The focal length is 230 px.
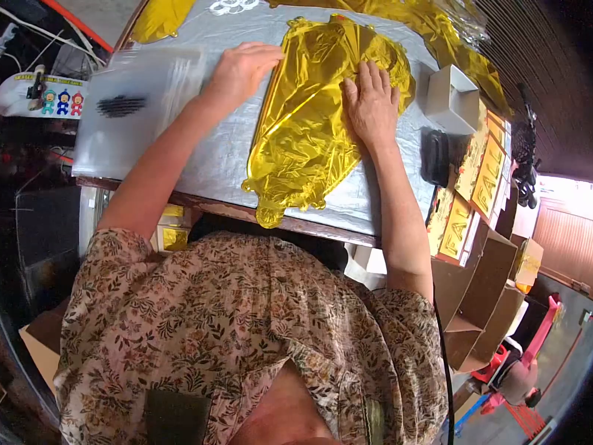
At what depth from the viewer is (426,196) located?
0.403 meters

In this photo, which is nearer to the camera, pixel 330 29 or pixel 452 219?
pixel 330 29

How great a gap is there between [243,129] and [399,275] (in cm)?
33.9

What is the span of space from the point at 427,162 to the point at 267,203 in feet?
1.052

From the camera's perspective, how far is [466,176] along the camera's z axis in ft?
1.145

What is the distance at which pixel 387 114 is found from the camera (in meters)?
0.329

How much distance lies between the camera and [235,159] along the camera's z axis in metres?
0.342

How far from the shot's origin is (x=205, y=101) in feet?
0.847

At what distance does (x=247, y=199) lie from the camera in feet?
1.138

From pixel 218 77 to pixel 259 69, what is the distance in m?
0.065

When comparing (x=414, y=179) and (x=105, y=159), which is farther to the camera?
(x=414, y=179)

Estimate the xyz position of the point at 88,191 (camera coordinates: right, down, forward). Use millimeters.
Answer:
(-1033, -157, 785)

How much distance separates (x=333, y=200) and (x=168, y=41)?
17.19 inches

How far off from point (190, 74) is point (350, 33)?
0.316 m

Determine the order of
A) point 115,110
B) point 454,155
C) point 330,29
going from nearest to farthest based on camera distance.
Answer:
1. point 115,110
2. point 330,29
3. point 454,155

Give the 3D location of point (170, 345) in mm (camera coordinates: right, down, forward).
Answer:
(-109, 111, 159)

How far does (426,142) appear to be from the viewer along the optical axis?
38.6cm

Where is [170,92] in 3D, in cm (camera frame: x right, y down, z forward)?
(-20.0, -21.5, 28.6)

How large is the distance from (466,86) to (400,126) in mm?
206

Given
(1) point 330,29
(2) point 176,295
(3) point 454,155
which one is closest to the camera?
(2) point 176,295

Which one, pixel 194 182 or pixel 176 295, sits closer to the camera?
pixel 176 295

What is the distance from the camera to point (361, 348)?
236mm

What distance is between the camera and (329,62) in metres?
0.333
